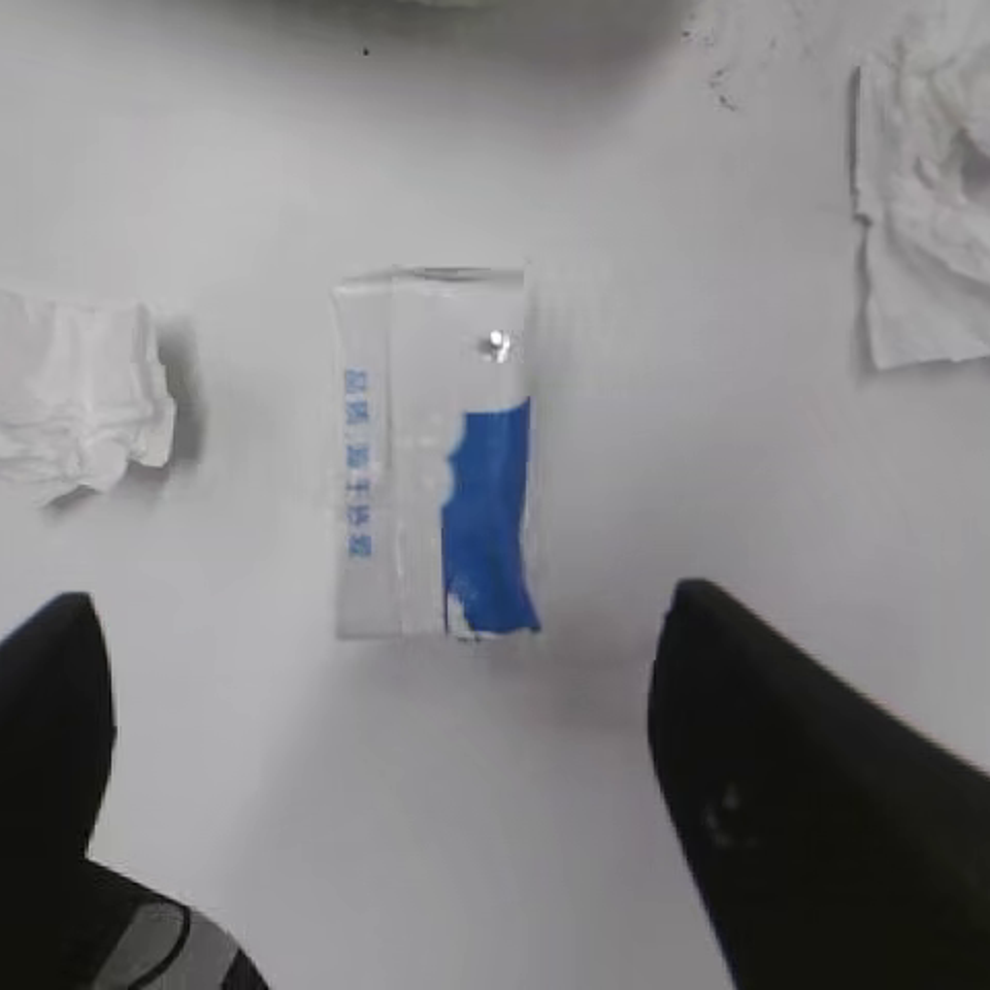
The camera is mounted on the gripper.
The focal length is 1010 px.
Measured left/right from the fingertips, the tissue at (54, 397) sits 8cm left.
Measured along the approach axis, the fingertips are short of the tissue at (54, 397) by 13cm.
